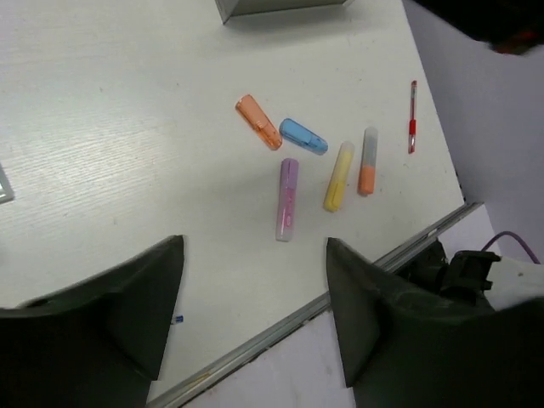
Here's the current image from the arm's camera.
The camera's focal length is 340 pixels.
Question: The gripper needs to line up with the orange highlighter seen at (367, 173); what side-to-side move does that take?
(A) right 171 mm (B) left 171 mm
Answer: (A) right 171 mm

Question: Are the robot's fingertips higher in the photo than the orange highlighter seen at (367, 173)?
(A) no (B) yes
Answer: (A) no

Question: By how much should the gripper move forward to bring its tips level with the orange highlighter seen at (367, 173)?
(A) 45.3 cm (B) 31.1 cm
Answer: (B) 31.1 cm

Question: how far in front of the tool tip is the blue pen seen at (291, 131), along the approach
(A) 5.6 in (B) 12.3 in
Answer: (B) 12.3 in

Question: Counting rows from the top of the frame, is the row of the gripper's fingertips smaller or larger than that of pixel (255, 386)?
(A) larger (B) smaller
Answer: (B) smaller

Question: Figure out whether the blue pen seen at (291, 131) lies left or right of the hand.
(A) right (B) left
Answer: (A) right

